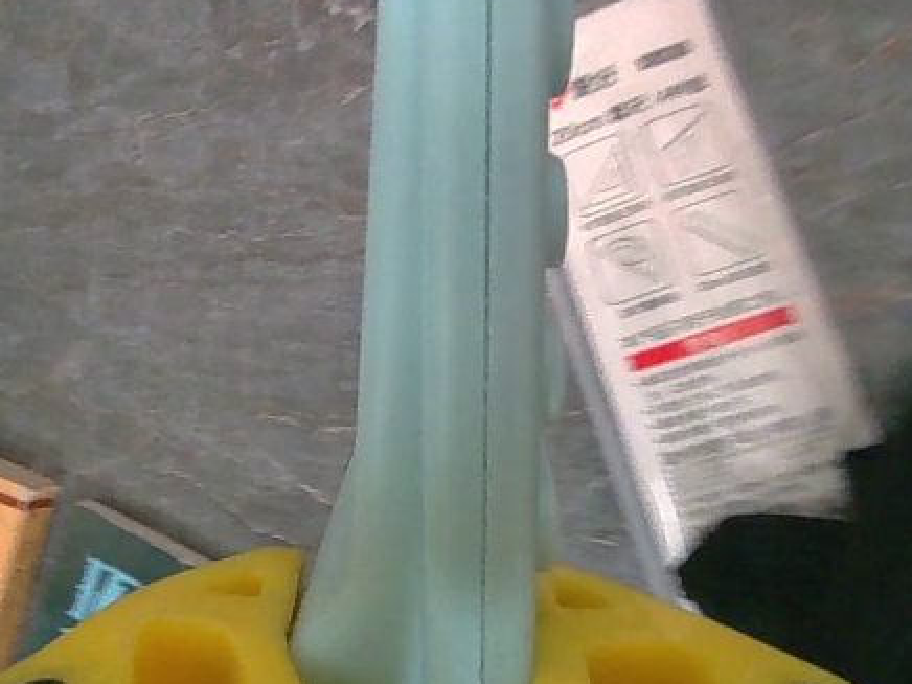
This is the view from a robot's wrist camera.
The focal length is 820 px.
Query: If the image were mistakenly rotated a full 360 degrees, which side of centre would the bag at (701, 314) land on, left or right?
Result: right
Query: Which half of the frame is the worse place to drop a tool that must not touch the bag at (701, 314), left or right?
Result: right
